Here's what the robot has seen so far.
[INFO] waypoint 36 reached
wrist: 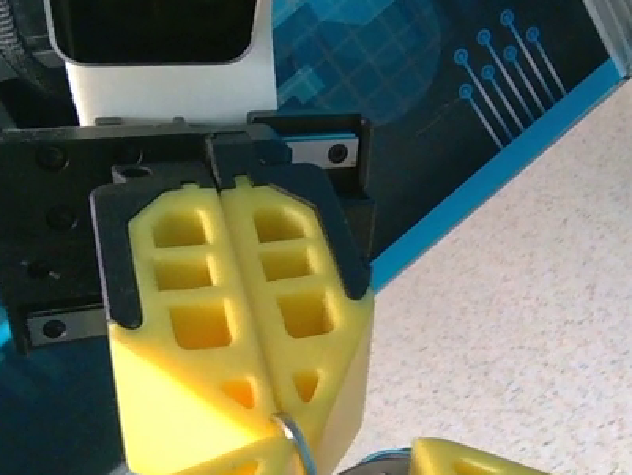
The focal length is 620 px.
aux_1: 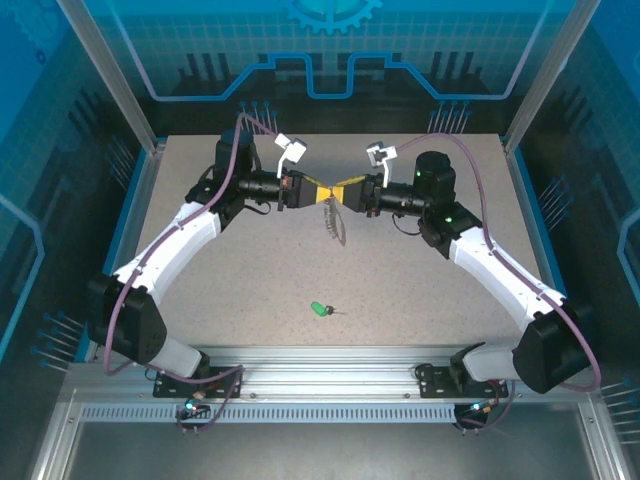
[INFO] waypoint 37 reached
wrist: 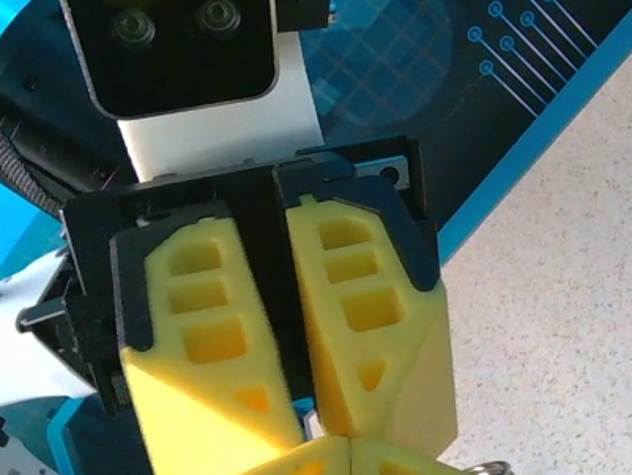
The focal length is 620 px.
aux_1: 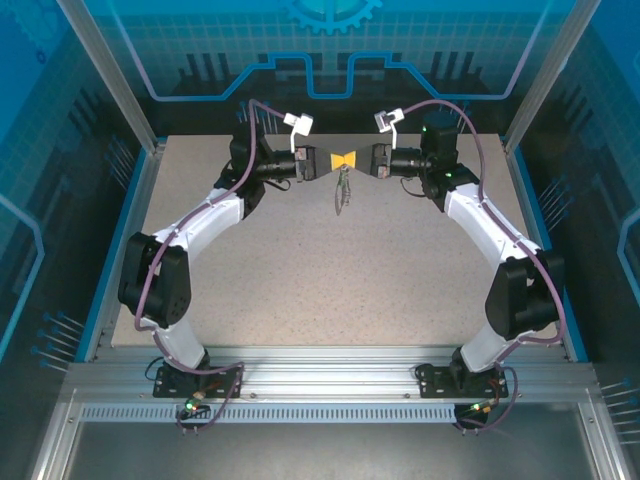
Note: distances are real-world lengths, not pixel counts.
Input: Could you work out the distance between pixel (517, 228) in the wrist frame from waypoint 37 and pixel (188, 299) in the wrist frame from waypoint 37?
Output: 595 mm.
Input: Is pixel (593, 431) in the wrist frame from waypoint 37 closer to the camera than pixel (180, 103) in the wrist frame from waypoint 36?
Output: No.
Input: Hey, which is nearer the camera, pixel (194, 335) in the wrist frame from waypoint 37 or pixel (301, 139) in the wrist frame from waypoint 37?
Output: Pixel (194, 335) in the wrist frame from waypoint 37.
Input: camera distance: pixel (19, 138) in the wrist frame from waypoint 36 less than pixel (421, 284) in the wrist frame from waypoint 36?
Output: Yes.
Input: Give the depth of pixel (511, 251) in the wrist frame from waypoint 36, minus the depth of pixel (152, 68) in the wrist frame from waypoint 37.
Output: 494 mm.
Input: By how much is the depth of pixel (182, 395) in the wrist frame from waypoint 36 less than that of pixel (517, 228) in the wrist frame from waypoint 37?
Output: 558 mm.
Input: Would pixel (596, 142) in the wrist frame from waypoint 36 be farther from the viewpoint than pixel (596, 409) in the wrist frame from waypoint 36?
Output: Yes.
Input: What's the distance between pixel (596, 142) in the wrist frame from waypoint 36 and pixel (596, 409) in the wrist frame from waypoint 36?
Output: 341 mm.
